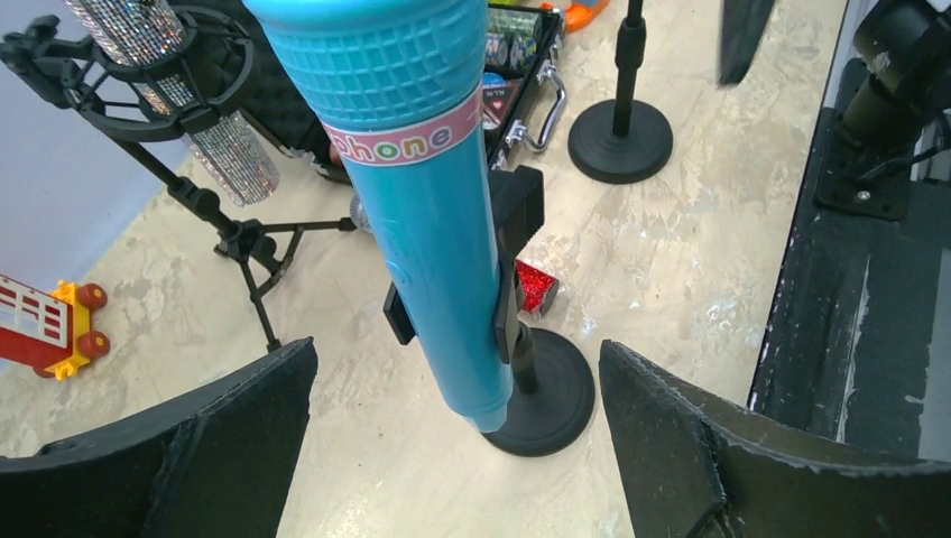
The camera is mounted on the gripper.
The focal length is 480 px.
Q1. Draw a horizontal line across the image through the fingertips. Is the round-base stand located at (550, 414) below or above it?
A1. Below.

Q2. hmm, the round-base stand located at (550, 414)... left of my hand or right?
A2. right

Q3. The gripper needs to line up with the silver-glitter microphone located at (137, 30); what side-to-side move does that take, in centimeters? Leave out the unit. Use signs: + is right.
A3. -15.7

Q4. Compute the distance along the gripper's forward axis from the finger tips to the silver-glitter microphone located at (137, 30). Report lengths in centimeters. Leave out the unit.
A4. 15.8

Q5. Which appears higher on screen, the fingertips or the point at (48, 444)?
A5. The fingertips.

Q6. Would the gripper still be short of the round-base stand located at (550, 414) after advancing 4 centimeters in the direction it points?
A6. Yes.

